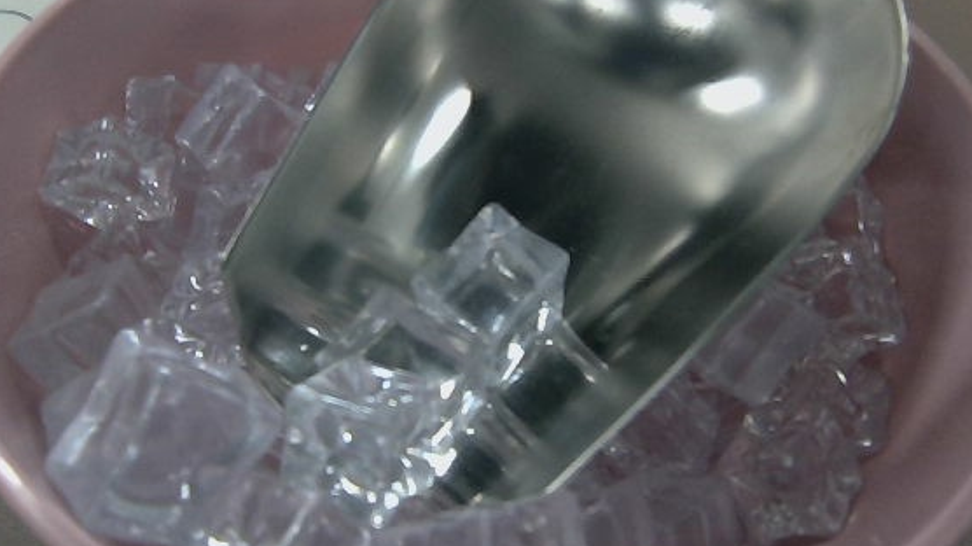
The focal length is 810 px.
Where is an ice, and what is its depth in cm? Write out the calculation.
Position in the image: (170, 429)
Endpoints: (85, 403), (226, 485)
Size in pixels = sqrt((226 - 85)**2 + (485 - 403)**2) = 163 px
Real size ~ 2.6 cm
Distance = focal length * real size / size in pixels = 810 * 2.6 / 163 = 12.9 cm
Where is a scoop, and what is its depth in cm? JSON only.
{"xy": [635, 48], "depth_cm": 16.5}
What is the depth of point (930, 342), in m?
0.164
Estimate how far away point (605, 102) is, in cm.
16.4
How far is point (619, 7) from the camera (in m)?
0.167
